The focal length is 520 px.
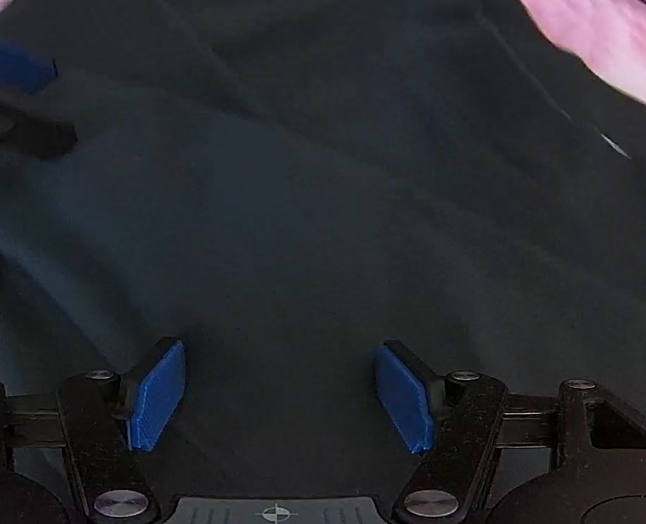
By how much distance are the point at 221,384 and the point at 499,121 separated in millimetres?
135

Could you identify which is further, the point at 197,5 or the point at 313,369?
the point at 197,5

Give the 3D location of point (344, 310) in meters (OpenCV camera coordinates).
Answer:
(0.006, 0.014, 0.152)

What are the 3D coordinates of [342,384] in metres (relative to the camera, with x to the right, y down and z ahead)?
(0.005, 0.033, 0.143)

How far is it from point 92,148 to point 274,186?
0.066 m

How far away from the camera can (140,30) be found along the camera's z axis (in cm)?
19.7

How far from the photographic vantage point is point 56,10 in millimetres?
201

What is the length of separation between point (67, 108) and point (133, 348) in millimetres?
104

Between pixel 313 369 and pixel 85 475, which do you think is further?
pixel 313 369

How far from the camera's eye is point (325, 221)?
0.556ft

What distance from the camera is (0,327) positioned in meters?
0.140

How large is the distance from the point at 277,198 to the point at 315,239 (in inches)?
0.74

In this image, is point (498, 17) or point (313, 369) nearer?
point (313, 369)

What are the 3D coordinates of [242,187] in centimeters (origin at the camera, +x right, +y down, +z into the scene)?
(-2.6, -2.4, 17.3)

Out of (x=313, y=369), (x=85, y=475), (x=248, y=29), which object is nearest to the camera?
(x=85, y=475)

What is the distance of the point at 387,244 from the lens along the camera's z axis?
0.551 feet

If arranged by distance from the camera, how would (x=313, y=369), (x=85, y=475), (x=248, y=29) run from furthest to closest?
(x=248, y=29), (x=313, y=369), (x=85, y=475)

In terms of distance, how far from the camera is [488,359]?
14.4cm

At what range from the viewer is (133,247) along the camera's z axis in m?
0.156

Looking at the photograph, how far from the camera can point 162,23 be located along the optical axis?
198mm

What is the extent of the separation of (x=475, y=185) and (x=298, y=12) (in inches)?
4.09

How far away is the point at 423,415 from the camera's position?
104 millimetres

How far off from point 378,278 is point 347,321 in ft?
0.067
